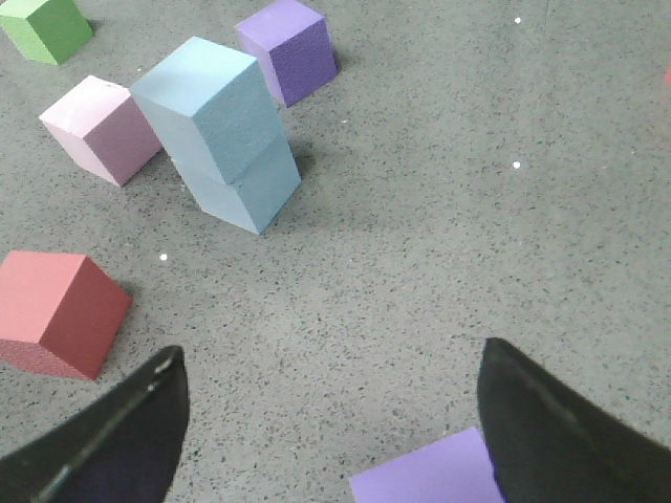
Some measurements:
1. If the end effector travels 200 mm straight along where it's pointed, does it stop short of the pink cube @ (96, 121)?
yes
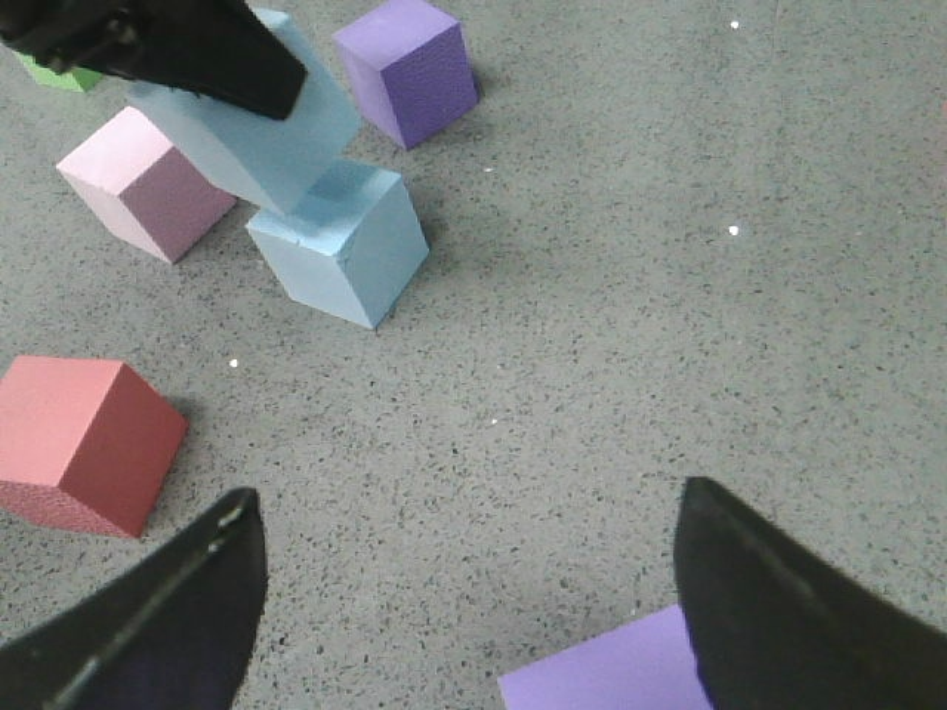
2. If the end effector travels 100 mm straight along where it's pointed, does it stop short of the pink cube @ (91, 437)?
yes
